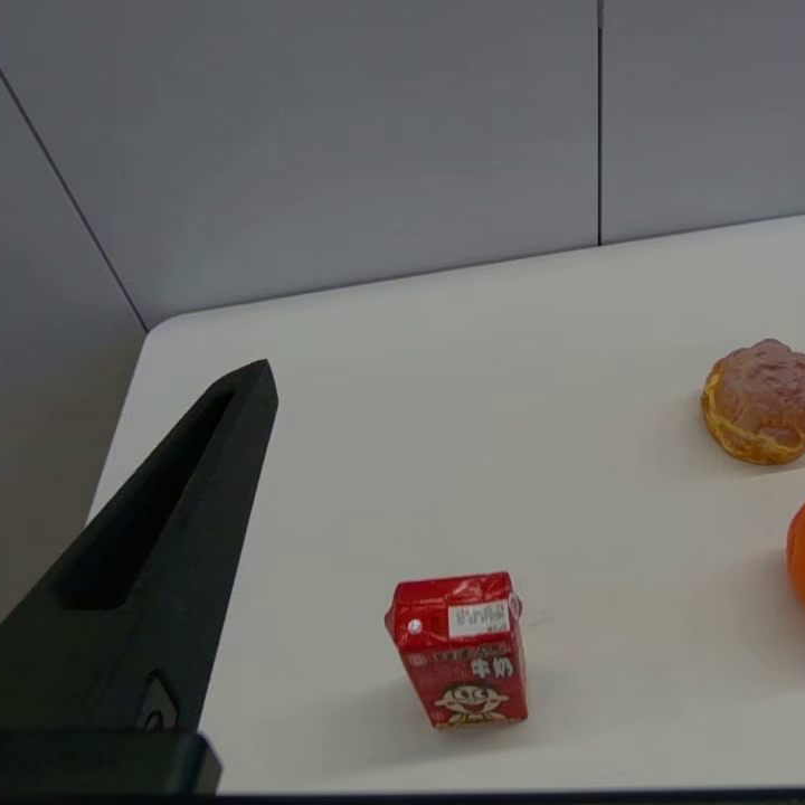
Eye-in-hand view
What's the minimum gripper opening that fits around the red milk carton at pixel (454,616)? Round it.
2 inches.
